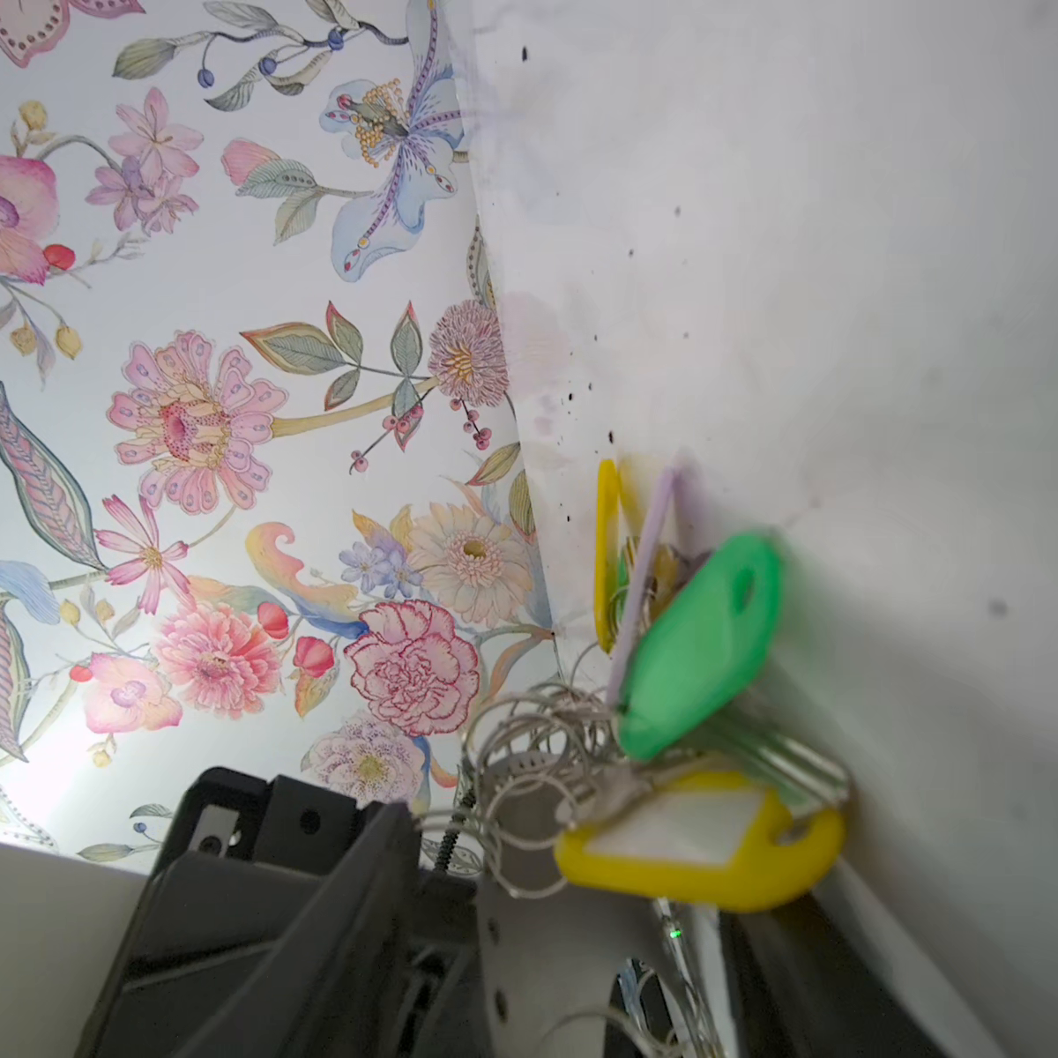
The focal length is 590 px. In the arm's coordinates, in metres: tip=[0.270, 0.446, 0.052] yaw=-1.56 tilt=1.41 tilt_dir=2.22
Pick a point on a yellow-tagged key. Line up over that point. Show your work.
Yellow-tagged key: at (708, 843)
Going straight down, the gripper lands at: (601, 825)
Error right in the image ≈ 0.004 m
Error up in the image ≈ 0.015 m, after correcting for the viewing angle (in raw pixels, the point is below the landing spot)
Image right, in the arm's axes = (cos(yaw), sin(yaw)) = (cos(-1.56), sin(-1.56)) = (0.011, -1.000)
Image up, in the arm's axes = (-sin(yaw), cos(yaw)) = (1.000, 0.011)
Move = error right × image right + error up × image up = 0.004 × (0.011, -1.000) + 0.015 × (1.000, 0.011) = (0.015, -0.004) m
New position = tip + move = (0.270, 0.446) + (0.015, -0.004) = (0.285, 0.442) m
Distance to move = √(0.015² + (-0.004)²) = 0.016 m
Lined up before moving (within 0.02 m)? 0.016 < 0.02, so yes
